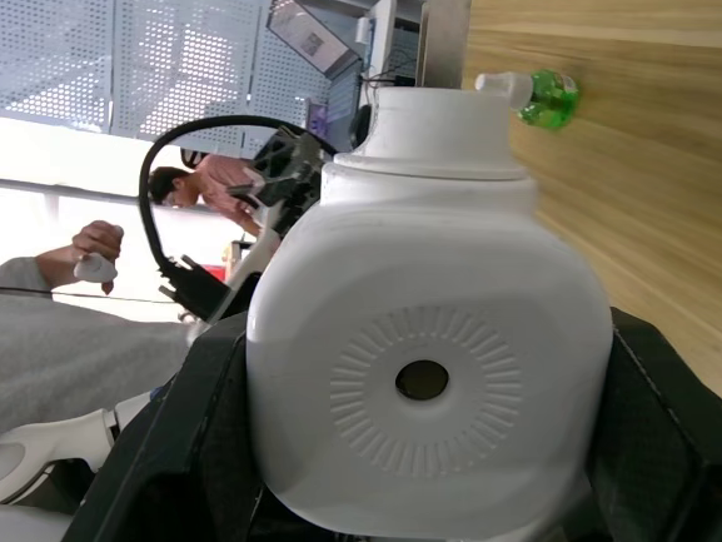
camera to the person distance pls
Use a full sentence.

From where the picture was taken, the person is about 78.9 cm away.

Not the length, the width: how wide is the heater? Use a full sentence.

The real width of the heater is roughly 5.5 cm.

What distance is there between the person and the heater? Use a full sentence.

Measured point to point, the person and the heater are 89.6 cm apart.

Depth estimate for the heater, please. Use a full sentence.

The heater appears at a camera distance of 7.8 cm.

